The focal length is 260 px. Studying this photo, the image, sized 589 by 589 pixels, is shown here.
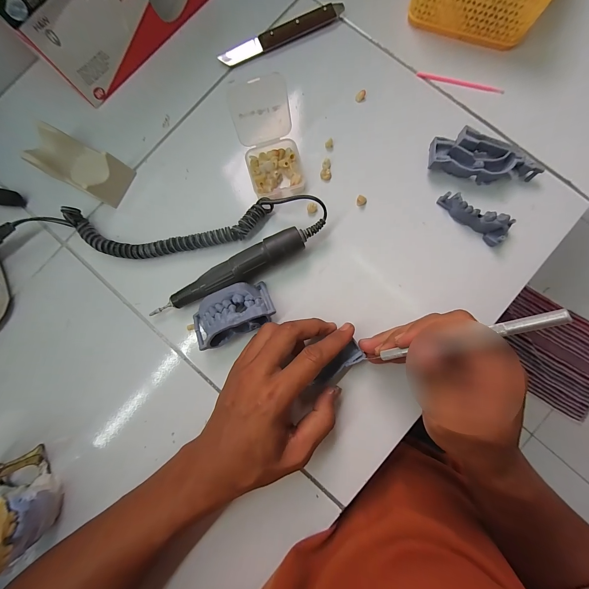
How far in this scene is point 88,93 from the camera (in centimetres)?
27.8

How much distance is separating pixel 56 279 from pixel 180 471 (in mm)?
257

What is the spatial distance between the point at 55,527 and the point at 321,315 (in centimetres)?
32.1

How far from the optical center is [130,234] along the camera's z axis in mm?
293

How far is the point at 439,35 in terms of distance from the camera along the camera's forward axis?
0.292m

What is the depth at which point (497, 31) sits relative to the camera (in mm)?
271

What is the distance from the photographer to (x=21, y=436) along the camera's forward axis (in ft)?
1.191

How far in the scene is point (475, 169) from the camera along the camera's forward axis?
0.256 metres

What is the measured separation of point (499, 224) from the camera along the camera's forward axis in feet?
0.814

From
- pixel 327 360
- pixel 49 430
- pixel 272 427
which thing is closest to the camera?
pixel 272 427

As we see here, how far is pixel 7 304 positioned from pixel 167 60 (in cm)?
32.4

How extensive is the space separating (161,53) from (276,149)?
186mm

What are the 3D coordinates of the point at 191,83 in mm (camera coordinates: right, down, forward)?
(-130, -267, 327)

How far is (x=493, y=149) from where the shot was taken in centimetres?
26.4

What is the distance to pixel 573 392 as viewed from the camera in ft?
3.032

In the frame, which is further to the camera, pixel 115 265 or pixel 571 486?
pixel 571 486

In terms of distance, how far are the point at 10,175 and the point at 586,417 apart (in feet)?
5.238

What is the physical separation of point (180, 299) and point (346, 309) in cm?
16.8

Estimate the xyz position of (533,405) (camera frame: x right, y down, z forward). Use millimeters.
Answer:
(870, 406, 940)

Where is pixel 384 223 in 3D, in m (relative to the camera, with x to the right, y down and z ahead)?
(0.097, -0.076, 0.275)

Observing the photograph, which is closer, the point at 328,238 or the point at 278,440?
the point at 278,440

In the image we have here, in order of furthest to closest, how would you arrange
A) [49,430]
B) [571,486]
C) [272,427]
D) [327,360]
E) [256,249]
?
[571,486] → [49,430] → [256,249] → [327,360] → [272,427]

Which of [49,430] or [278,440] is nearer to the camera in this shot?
[278,440]
